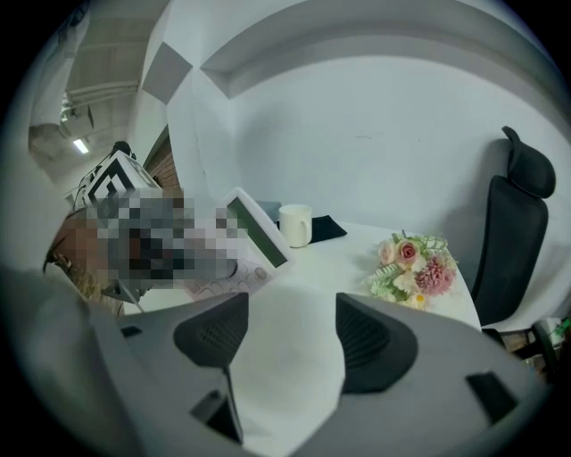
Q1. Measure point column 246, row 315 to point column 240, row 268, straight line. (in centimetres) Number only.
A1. 6.2

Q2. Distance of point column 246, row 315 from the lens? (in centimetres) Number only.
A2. 8.8

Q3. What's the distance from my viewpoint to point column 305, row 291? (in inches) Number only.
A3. 9.2

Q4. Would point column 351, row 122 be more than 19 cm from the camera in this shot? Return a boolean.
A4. True

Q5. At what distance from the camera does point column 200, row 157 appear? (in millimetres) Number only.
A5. 482

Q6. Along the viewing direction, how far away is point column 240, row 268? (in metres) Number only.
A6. 0.143

